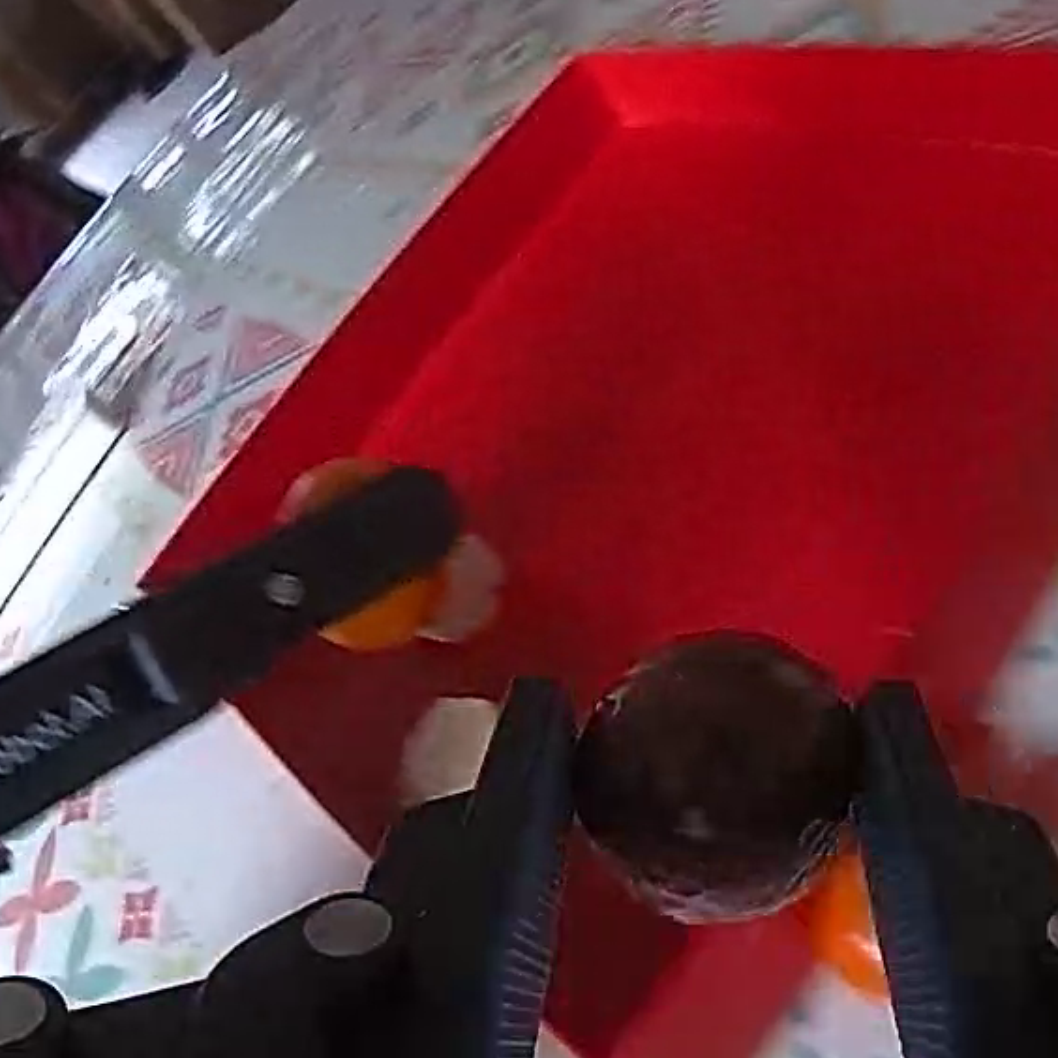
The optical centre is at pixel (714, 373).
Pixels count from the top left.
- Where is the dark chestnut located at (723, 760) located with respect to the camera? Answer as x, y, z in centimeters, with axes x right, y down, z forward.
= (0.2, 3.3, 10.5)
